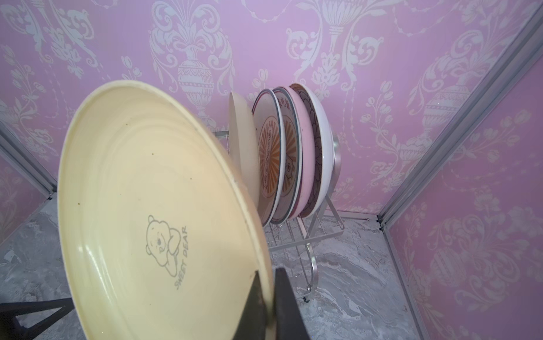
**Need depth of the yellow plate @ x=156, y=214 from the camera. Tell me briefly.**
14.3 cm from the camera.

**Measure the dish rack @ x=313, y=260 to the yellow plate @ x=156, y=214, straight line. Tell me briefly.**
About 37.6 cm apart.

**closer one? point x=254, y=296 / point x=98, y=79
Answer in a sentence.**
Point x=254, y=296 is in front.

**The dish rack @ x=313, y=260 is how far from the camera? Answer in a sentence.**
It's roughly 43.8 cm from the lens.

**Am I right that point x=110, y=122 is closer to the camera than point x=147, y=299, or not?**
yep

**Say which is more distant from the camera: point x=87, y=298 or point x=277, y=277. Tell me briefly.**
Point x=87, y=298, I'd say.

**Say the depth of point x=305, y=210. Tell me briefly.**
Maybe 28.2 cm.

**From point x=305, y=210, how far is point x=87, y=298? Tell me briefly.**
approx 23.7 cm

